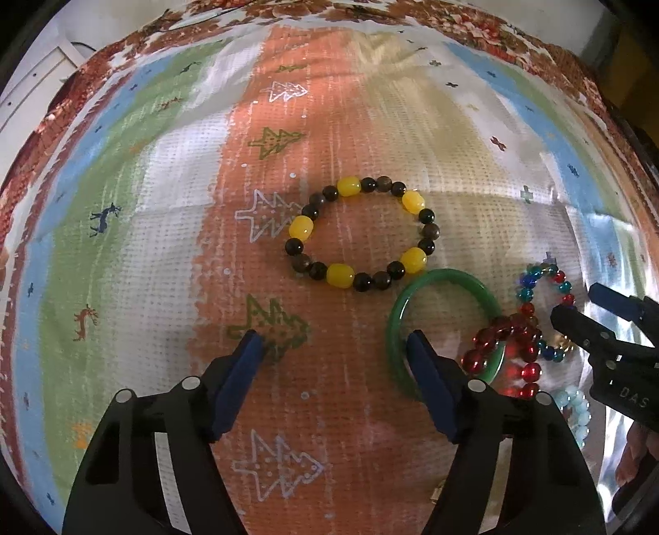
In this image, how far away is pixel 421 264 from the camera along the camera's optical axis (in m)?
0.13

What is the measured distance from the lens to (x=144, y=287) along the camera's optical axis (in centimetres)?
11.9

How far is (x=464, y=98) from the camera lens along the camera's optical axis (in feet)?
0.66

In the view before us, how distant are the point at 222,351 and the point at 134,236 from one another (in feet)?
0.34

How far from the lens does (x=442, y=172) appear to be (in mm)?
156

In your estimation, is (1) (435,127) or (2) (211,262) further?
(1) (435,127)

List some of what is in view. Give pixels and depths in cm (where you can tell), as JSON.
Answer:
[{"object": "striped bedspread", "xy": [173, 255], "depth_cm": 12.8}, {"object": "red bead bracelet", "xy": [509, 356]}]

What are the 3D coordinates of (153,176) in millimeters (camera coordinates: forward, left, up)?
(149, 140, 74)

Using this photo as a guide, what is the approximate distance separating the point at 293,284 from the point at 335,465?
9.4 centimetres

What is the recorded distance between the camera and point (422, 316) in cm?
12.4

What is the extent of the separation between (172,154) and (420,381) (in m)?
0.22

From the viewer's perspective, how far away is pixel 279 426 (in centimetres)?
10.0

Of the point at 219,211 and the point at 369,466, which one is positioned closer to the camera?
the point at 369,466

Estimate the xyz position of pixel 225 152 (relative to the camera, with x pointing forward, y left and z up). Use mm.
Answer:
(158, 79, 87)

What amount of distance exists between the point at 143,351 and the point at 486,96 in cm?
40.6

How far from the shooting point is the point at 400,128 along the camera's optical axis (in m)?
0.17

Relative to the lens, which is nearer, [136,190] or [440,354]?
[440,354]

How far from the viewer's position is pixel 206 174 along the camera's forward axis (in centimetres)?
15.0
